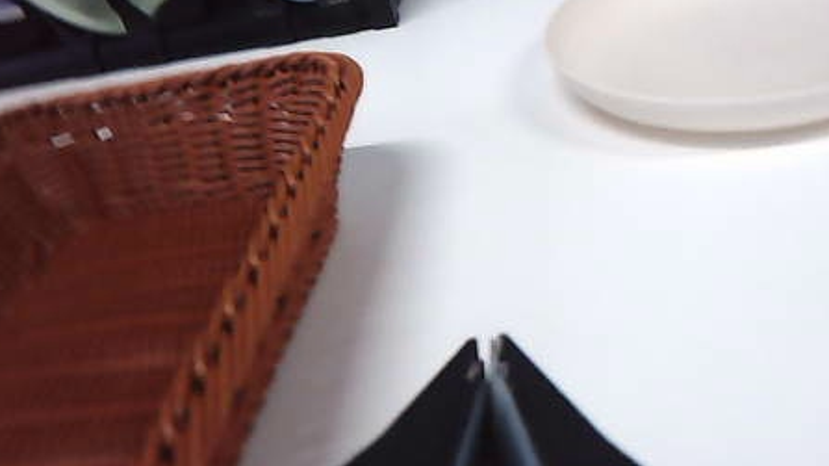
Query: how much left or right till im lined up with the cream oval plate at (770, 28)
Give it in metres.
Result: 0.147 m right
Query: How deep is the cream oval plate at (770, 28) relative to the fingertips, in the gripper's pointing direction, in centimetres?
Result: 33.8 cm
